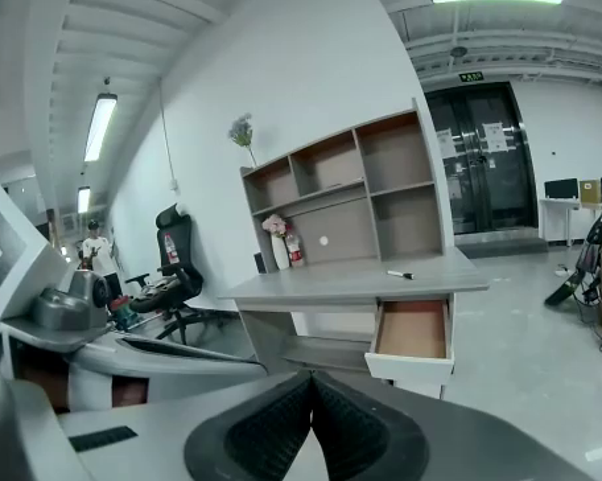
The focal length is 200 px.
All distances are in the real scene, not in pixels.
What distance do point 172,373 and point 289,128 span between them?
45.69 inches

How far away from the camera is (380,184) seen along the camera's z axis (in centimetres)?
84.0

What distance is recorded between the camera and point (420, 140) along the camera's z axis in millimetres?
723

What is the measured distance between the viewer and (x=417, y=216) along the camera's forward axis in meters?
0.78

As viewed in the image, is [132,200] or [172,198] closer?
[172,198]

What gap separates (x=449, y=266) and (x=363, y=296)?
0.987 ft

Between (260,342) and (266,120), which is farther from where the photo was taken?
(266,120)

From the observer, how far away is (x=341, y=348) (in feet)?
2.92

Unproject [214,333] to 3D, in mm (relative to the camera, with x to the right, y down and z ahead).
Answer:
(-802, 825, 1615)

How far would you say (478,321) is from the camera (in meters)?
1.06

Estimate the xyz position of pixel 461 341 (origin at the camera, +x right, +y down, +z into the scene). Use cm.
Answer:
(103.9, 61.7, 95.3)

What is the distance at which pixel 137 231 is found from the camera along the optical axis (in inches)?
96.01

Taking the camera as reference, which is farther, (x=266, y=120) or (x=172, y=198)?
(x=172, y=198)

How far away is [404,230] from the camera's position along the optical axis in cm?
81.8

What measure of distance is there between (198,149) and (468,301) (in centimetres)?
252.3

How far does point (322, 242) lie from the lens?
1037 millimetres

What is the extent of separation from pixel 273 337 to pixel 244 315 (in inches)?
9.77

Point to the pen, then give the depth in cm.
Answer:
(404, 275), 53.1 cm
